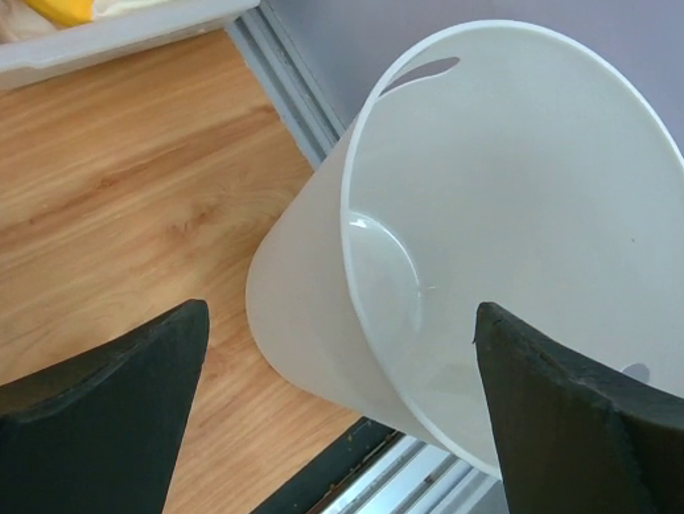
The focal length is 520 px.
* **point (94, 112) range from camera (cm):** 38.1
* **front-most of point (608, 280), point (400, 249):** point (608, 280)
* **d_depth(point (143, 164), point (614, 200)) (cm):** 11.8
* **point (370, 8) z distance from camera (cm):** 38.6
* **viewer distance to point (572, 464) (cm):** 8.2
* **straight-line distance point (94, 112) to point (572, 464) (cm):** 39.7
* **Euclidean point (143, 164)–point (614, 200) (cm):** 32.1
